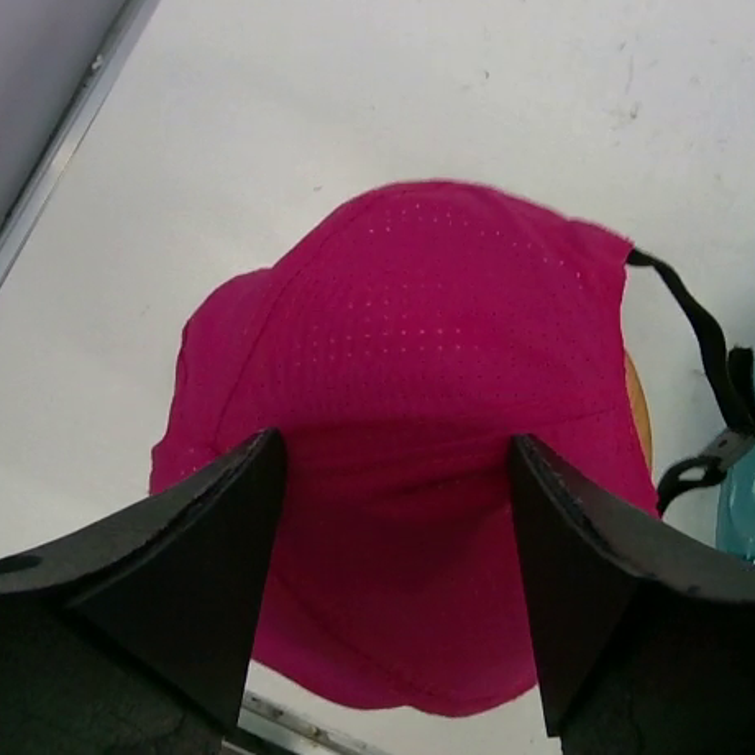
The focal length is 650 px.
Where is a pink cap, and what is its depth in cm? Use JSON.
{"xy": [437, 324], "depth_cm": 14.9}
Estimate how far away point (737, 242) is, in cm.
40.5
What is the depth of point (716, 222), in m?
0.404
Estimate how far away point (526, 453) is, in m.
0.129
